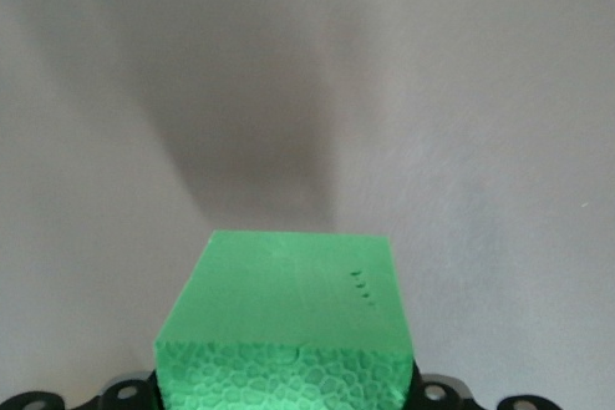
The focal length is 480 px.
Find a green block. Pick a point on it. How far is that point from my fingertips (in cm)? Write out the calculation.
Where the fingertips would meet: pixel (293, 364), depth: about 16.4 cm
Green block: pixel (285, 357), depth: about 10.9 cm
Ahead = object depth - fingertip depth = 10.9 - 16.4 = -5.5 cm
Right of the fingertips: about 0.2 cm
Down from the fingertips: about -2.3 cm
Straight-line distance = sqrt(ahead^2 + right^2 + down^2) = sqrt((-5.5)^2 + 0.2^2 + (-2.3)^2) = 6.0 cm
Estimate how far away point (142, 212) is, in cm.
23.9
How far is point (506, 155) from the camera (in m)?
0.23
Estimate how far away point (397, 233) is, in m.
0.24
